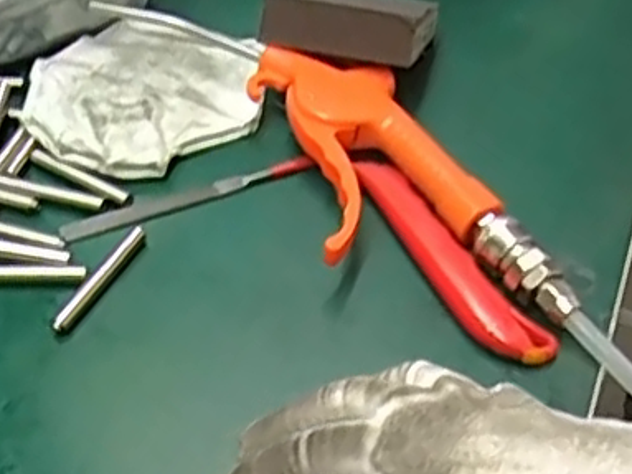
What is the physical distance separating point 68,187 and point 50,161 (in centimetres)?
1.8

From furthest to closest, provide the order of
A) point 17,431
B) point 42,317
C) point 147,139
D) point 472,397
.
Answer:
point 147,139
point 42,317
point 17,431
point 472,397

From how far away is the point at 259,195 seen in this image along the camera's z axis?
0.421 metres

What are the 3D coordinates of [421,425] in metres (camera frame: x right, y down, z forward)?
(0.031, 0.055, 0.271)

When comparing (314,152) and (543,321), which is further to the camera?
(314,152)

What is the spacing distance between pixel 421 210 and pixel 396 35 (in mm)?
86

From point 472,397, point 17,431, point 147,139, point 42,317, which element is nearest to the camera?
point 472,397

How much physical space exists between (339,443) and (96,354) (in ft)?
0.437

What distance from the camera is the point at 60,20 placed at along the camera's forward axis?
47.5 cm

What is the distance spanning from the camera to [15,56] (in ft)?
1.571

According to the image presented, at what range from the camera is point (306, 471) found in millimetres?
278

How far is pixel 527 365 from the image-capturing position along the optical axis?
0.354 metres

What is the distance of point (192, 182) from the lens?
0.430 metres

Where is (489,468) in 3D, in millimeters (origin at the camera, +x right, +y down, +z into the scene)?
(47, 63, 250)

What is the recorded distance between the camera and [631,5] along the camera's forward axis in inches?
20.61

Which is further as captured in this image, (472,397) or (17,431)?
(17,431)

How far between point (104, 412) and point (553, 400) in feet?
0.560

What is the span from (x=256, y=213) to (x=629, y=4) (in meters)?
0.263

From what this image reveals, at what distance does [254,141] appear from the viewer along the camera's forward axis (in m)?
0.451

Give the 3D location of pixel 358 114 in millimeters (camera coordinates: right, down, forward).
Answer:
(20, -57, 428)

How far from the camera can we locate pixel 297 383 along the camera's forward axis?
14.14 inches

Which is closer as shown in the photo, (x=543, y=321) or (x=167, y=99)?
(x=543, y=321)

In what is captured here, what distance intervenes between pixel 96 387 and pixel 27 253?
0.073 meters
